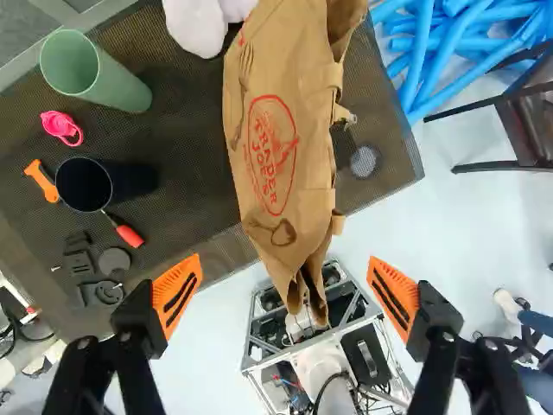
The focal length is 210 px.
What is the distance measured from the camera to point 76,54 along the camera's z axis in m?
0.311

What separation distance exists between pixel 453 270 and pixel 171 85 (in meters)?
1.796

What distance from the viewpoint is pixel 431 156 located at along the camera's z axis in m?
1.205

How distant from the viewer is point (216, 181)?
0.500m

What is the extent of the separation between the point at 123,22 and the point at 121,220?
42.8cm

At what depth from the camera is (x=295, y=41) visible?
224 mm

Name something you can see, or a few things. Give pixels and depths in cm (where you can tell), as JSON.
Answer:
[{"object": "green cup", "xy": [95, 70]}, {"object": "pale plush toy", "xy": [198, 22], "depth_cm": 31.8}]

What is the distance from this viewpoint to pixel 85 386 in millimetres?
85

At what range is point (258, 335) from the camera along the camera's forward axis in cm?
90.4

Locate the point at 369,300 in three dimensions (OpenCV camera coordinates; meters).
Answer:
(0.336, 0.333, 0.813)

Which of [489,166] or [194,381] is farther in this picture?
[194,381]

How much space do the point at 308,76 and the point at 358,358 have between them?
95.5cm

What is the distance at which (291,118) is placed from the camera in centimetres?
25.3

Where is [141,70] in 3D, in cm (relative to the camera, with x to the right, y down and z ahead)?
(-30.7, -31.2, 43.1)

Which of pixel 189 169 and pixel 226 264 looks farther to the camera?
pixel 226 264

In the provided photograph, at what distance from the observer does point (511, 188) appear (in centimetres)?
128.6

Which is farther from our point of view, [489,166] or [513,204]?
[513,204]

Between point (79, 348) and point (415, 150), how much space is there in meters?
0.655
